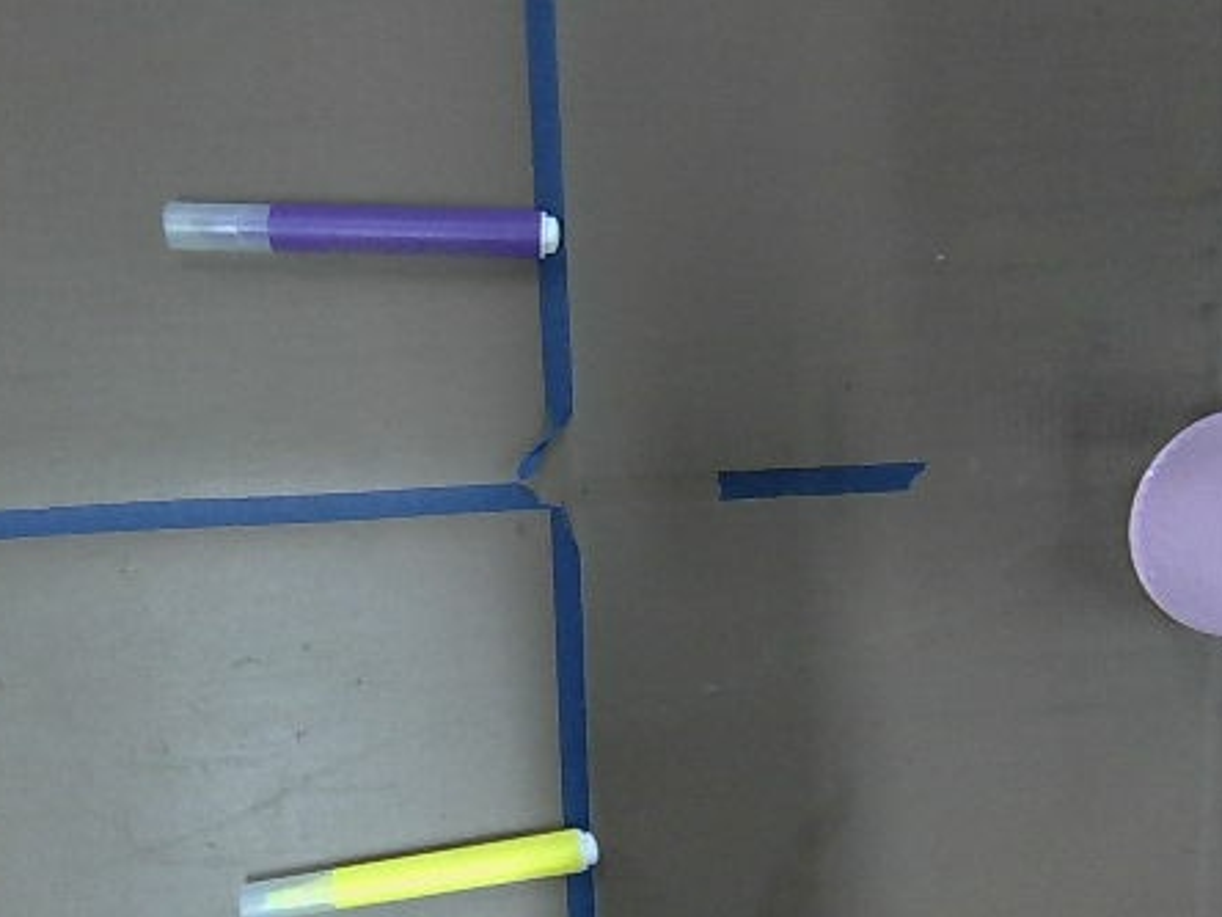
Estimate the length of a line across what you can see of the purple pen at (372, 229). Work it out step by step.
True size: about 13.5 cm
Endpoints: (163, 225), (559, 233)
Size in the image = sqrt((559 - 163)^2 + (233 - 225)^2) = 396 px
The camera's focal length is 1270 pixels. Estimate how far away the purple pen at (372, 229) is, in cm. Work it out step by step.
Distance from the camera = focal length * true size / size in the image = 1270 * 13.5 / 396 = 43.3 cm
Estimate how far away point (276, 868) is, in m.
0.474
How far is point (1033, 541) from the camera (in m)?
0.461
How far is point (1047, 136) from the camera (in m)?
0.439
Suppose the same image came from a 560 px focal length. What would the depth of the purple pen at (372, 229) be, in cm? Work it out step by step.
Distance from the camera = focal length * true size / size in the image = 560 * 13.5 / 396 = 19.1 cm
